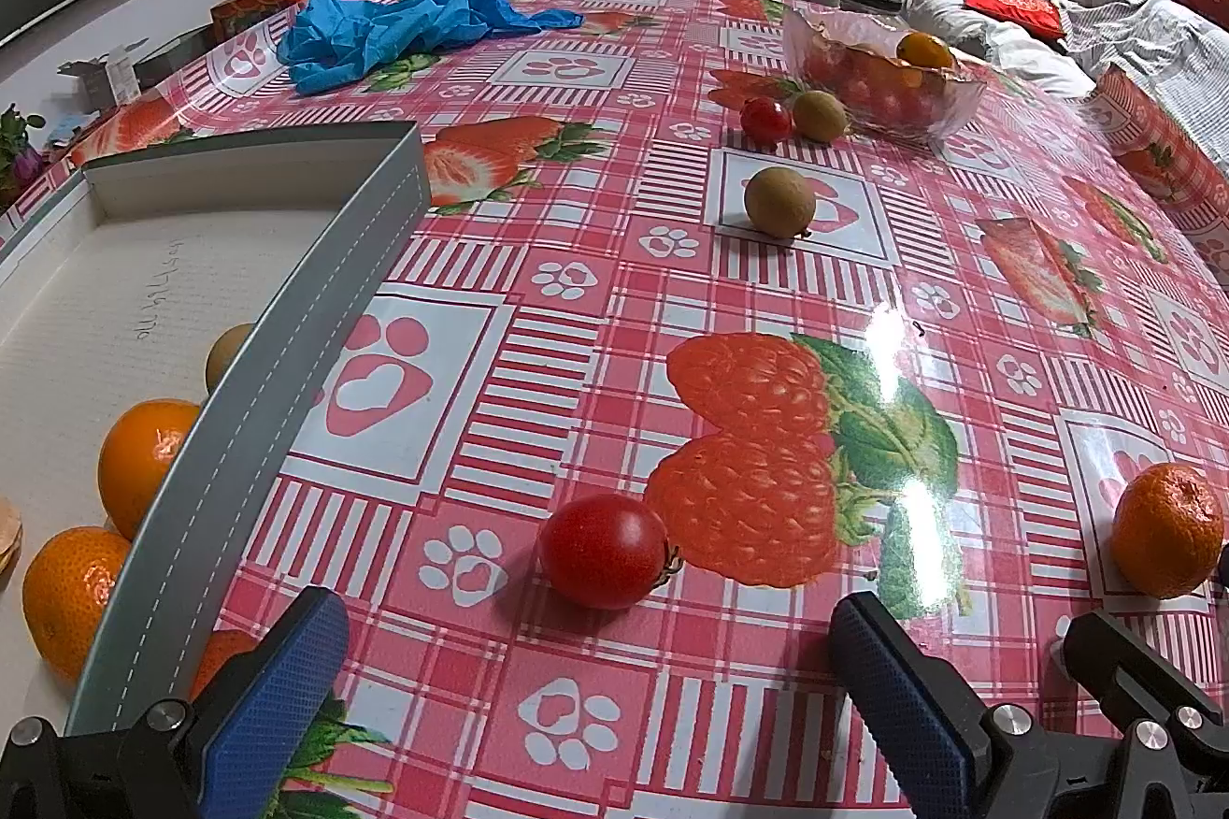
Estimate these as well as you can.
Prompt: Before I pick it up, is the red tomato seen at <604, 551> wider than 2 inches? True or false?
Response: False.

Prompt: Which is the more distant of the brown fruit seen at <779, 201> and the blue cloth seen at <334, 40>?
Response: The blue cloth.

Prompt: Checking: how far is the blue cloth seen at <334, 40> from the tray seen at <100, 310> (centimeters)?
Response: Approx. 26 centimeters.

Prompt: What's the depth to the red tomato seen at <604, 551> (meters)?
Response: Approx. 0.10 meters.

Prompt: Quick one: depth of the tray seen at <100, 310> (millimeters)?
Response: Approx. 167 millimeters.

